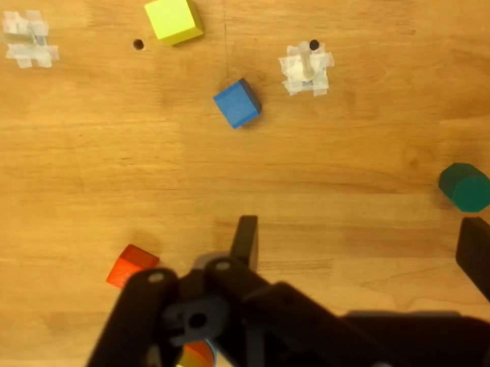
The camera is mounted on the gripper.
From the image, the width of the green block at <467, 186> is estimated at 5 centimeters.
The depth of the yellow block at <174, 18> is 31 centimeters.
The blue block at <238, 103> is roughly 3 centimeters across.
